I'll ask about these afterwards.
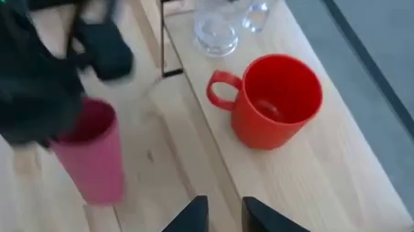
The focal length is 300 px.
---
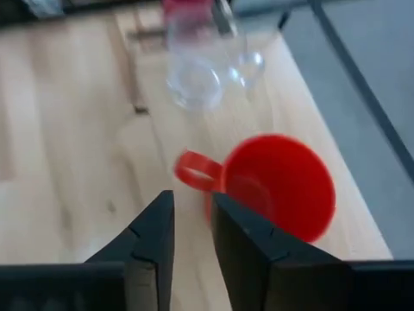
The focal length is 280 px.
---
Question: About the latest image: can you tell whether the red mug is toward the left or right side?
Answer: right

